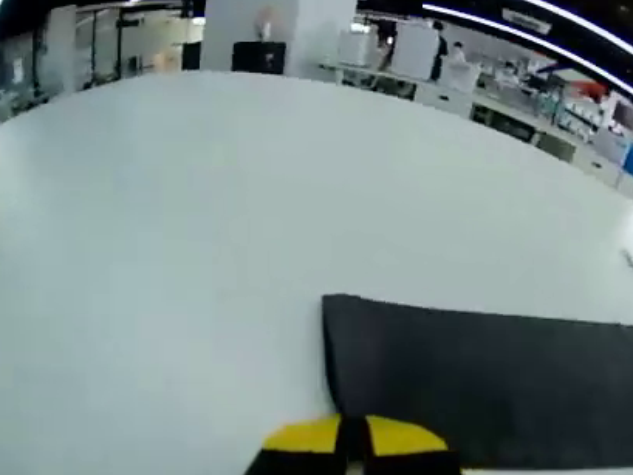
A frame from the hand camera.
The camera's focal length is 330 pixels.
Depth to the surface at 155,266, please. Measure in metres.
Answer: 0.182
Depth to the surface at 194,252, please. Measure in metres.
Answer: 0.197
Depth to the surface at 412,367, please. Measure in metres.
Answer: 0.140
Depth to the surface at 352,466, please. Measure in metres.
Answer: 0.097
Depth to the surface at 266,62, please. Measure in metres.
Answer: 2.089
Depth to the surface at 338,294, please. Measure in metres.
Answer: 0.177
